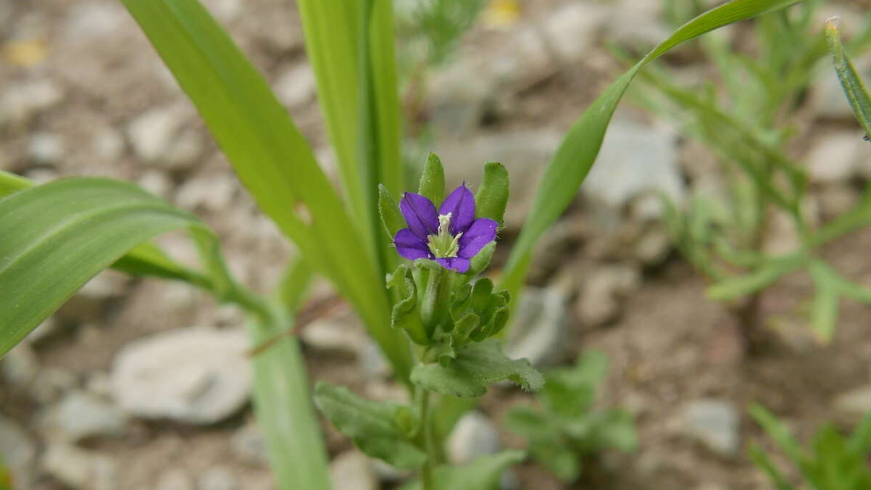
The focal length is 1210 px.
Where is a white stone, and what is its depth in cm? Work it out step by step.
Location: (184, 375)
Edges: (111, 381), (251, 368)
Size in pixels = √((251 − 111)² + (381 − 368)²) = 141 px
Real size ≈ 3.4 cm
Distance from the camera = focal length × real size ÷ size in pixels = 1210 × 3.4 ÷ 141 = 29.2 cm
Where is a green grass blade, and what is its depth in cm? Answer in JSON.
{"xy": [380, 76], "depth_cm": 21.8}
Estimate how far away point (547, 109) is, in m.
0.333
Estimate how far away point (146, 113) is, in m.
0.351
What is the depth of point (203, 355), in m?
0.297
